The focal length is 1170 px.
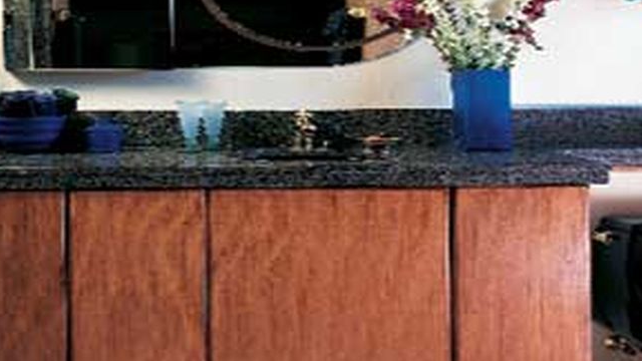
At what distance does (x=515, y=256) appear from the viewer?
9.79 ft

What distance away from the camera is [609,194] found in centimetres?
379

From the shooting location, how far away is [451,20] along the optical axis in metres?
3.55

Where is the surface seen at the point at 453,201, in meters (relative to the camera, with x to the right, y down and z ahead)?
(0.33, 0.05, 2.98)

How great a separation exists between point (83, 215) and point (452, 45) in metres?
1.25

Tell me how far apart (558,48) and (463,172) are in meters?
1.02

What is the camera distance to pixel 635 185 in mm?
3789

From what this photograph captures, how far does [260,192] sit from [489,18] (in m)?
1.07

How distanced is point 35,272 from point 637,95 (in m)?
2.02

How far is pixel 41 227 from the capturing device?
2.94m

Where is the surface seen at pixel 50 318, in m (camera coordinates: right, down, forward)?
(-0.69, 0.35, 2.96)

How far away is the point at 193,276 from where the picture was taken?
2.96 meters

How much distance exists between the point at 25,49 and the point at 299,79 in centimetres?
88

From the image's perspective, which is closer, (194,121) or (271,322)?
(271,322)

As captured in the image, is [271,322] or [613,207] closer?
[271,322]

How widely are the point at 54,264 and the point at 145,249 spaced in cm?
24

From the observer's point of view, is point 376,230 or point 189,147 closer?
point 376,230

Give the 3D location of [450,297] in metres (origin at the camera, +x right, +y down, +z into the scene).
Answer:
(0.33, 0.29, 2.99)

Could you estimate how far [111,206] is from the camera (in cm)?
294

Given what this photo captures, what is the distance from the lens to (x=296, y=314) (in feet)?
9.75

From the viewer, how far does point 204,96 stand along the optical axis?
3747 mm
